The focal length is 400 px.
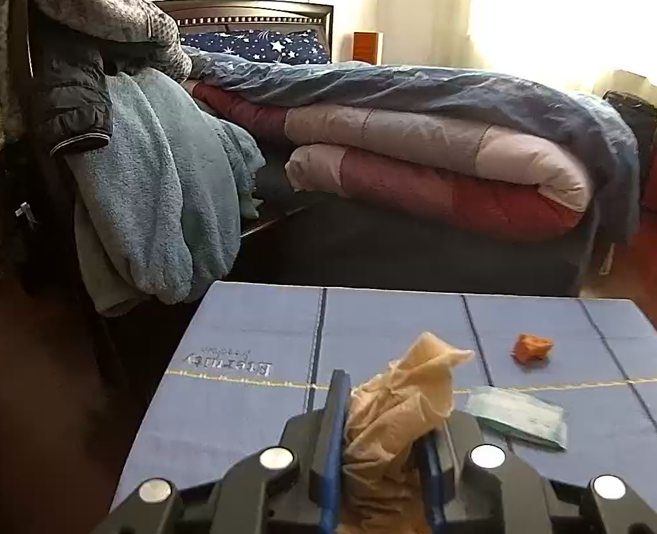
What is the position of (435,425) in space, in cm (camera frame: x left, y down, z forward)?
(-2.3, 3.5, 8.1)

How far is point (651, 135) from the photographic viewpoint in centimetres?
190.9

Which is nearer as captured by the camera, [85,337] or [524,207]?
[524,207]

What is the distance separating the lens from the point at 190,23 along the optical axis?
1808mm

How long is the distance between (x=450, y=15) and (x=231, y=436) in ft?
11.109

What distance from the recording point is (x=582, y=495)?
56 mm

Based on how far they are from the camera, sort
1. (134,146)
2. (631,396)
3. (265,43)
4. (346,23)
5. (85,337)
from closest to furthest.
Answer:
(631,396) < (134,146) < (85,337) < (265,43) < (346,23)

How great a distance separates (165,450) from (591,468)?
0.350 m

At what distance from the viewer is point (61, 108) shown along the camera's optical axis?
15.88 inches

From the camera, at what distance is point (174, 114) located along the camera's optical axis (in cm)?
58.2

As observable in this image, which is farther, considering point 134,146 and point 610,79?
point 610,79

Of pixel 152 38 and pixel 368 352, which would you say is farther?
pixel 152 38

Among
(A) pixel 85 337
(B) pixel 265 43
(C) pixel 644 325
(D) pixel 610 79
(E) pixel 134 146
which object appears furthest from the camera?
(D) pixel 610 79

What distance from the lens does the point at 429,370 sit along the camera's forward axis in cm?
8.8

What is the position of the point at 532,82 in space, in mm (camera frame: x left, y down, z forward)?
(-312, -298, 527)

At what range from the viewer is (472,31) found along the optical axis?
8.656ft

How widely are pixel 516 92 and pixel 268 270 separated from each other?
59.1 centimetres

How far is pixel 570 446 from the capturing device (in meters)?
0.271

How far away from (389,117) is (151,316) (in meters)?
0.521

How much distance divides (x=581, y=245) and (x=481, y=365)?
0.327 meters

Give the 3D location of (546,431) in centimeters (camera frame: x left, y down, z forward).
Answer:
(-17.6, 13.7, 27.6)

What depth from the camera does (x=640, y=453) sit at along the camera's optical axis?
24.7 cm

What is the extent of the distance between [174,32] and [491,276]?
2.202 feet
